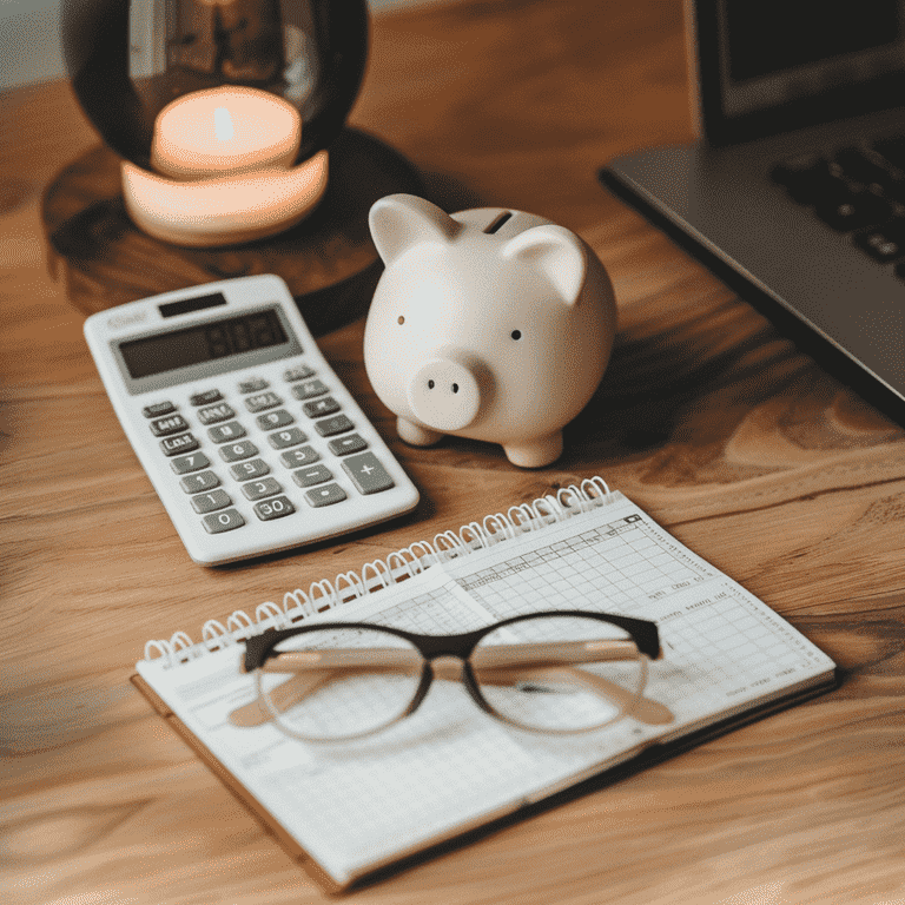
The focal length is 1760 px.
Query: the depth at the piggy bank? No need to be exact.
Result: 65 cm
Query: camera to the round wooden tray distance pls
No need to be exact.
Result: 77 cm
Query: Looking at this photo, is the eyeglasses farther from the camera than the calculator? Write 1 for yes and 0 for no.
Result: 0
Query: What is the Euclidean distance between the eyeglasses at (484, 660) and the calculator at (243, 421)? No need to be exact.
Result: 16 cm
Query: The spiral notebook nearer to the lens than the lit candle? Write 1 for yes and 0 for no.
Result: 1
